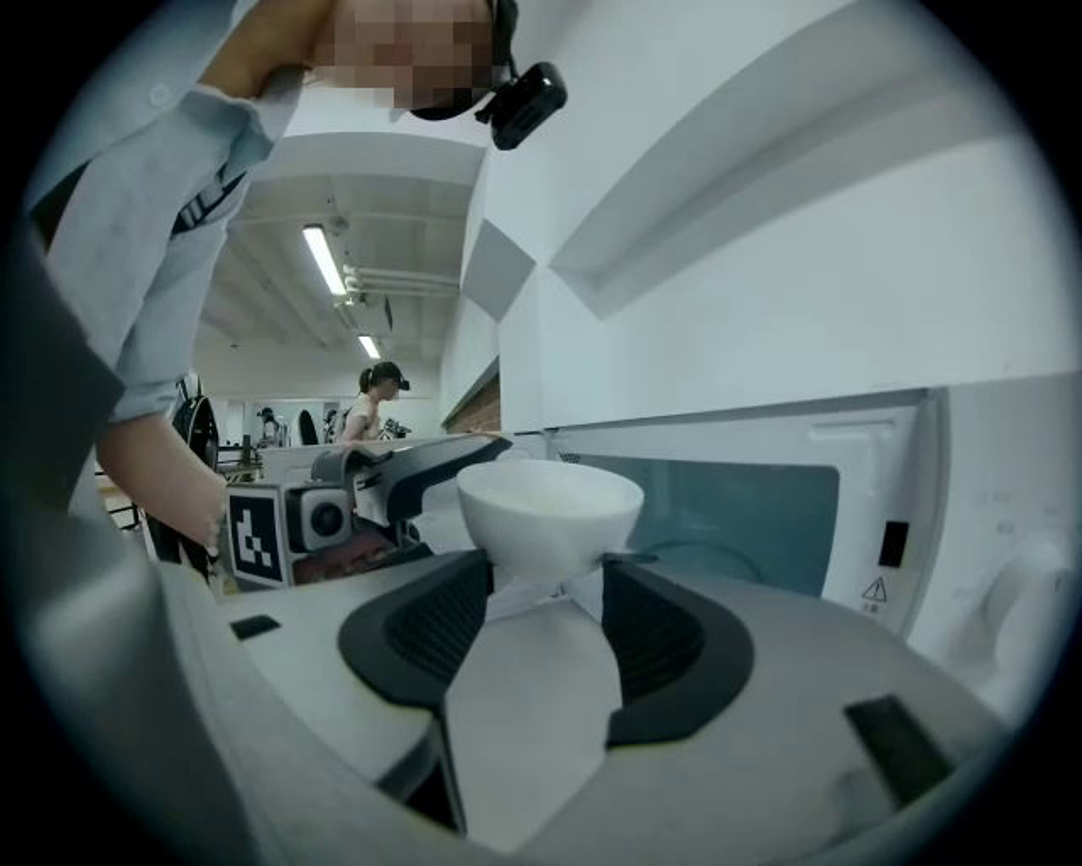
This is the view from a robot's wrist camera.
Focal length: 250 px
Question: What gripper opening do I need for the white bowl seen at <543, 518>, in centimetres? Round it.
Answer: 8 centimetres

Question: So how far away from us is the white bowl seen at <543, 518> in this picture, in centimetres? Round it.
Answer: 10 centimetres

